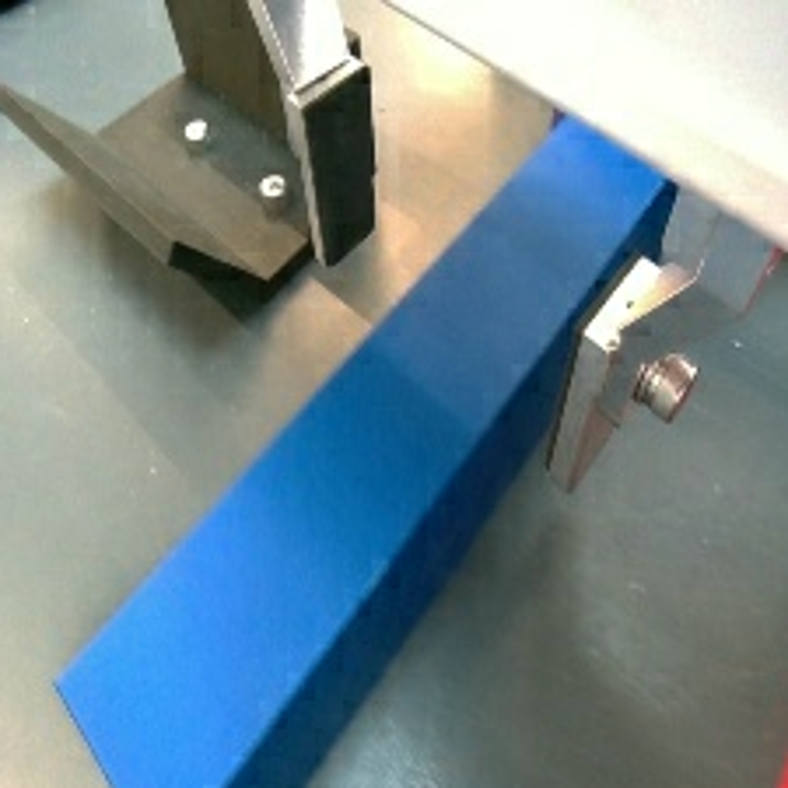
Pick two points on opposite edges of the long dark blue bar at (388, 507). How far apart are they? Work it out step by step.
True span ≈ 4.9 cm
Opposite edges: (285, 435), (457, 555)
Apparent span = √((457 − 285)² + (555 − 435)²) = 210 px
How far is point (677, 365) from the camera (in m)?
0.109
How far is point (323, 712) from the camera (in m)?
0.118
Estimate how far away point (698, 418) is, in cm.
16.7
